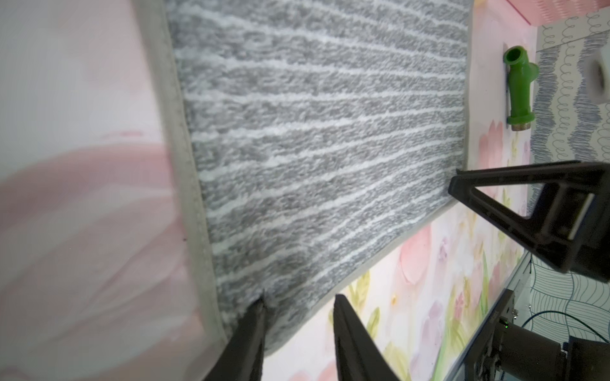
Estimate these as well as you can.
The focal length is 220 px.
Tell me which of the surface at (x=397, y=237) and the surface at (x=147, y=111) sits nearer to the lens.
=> The closer one is the surface at (x=147, y=111).
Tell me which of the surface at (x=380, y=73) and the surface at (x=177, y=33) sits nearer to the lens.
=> The closer one is the surface at (x=177, y=33).
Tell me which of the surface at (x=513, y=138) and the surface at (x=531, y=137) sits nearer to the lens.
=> The closer one is the surface at (x=513, y=138).
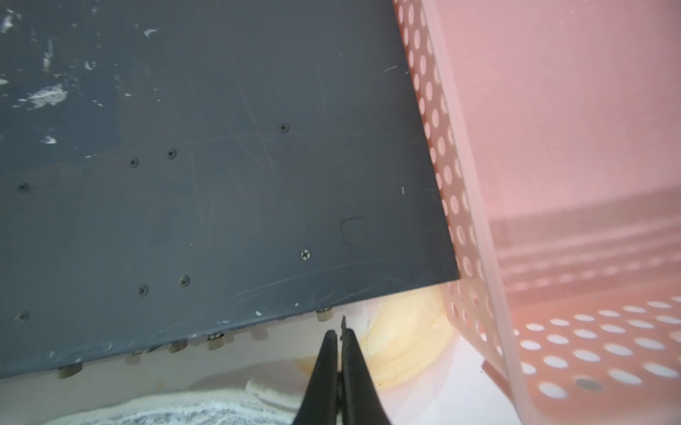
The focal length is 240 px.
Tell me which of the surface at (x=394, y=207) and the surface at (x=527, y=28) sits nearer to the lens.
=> The closer one is the surface at (x=394, y=207).
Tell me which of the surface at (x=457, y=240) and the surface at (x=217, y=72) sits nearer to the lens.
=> The closer one is the surface at (x=457, y=240).
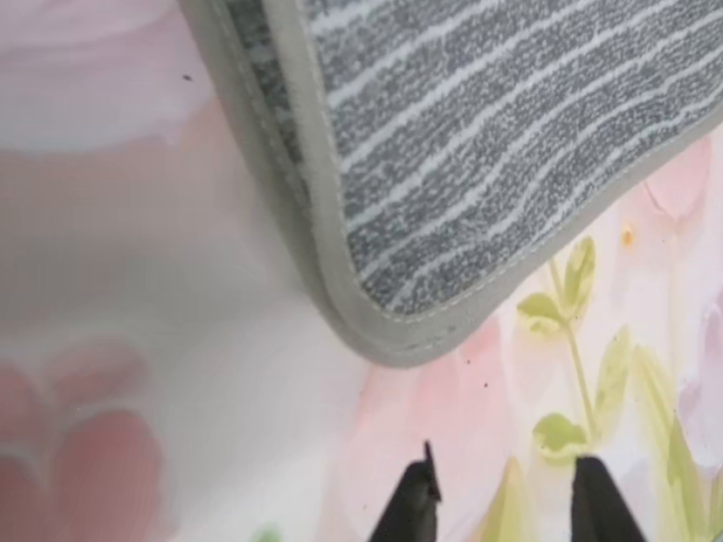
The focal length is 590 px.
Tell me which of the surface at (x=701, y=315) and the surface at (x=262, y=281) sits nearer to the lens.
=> The closer one is the surface at (x=262, y=281).
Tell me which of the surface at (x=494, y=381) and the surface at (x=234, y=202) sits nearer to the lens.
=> The closer one is the surface at (x=234, y=202).
